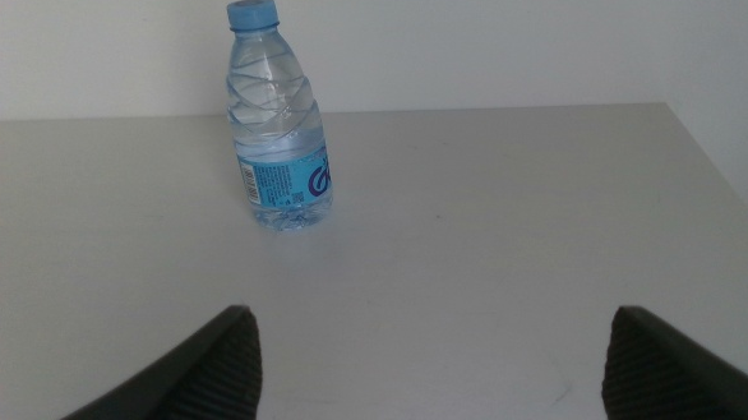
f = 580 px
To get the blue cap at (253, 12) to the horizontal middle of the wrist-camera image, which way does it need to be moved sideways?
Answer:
right
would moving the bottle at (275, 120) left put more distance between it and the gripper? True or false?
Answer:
true
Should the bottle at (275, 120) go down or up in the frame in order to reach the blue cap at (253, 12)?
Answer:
up
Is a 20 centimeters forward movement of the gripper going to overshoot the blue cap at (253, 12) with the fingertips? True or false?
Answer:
false
